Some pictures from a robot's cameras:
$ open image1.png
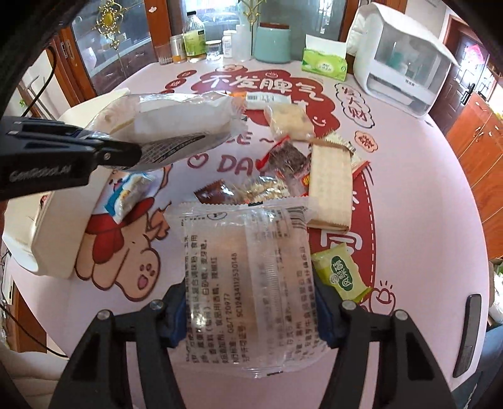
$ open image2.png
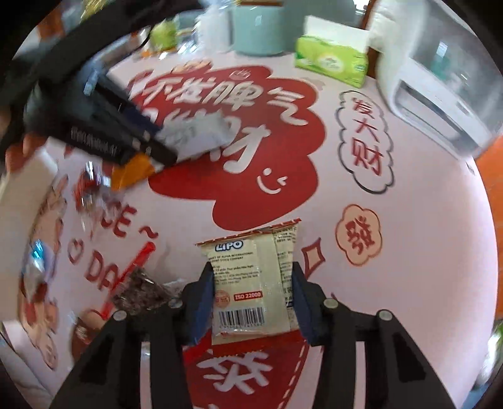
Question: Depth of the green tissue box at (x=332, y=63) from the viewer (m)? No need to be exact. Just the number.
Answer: 0.23

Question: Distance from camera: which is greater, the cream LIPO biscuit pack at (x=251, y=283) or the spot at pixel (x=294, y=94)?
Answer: spot at pixel (x=294, y=94)

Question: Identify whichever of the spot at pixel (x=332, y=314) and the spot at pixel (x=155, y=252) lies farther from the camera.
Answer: spot at pixel (x=155, y=252)

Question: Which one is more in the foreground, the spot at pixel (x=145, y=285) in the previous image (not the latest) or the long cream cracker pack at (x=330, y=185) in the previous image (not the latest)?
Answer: spot at pixel (x=145, y=285) in the previous image (not the latest)

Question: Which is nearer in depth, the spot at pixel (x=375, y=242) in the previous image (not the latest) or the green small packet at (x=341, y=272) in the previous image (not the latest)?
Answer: green small packet at (x=341, y=272) in the previous image (not the latest)

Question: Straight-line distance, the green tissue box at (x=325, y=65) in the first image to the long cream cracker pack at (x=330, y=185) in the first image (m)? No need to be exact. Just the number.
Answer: 0.43

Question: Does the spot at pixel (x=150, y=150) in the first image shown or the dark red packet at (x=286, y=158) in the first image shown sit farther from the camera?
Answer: dark red packet at (x=286, y=158) in the first image shown

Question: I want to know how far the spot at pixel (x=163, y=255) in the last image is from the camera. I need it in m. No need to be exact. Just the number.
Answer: 0.14

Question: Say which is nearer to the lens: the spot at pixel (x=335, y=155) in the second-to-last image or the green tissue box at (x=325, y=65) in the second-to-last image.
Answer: spot at pixel (x=335, y=155) in the second-to-last image

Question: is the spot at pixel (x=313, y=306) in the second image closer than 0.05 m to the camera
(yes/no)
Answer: No.

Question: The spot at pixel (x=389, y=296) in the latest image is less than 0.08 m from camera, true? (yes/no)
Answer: No.

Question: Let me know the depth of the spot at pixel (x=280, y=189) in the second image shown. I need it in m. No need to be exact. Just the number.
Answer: 0.17

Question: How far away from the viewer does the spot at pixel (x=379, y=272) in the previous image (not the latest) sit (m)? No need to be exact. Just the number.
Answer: 0.18

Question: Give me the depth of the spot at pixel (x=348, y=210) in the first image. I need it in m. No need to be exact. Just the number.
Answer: 0.20

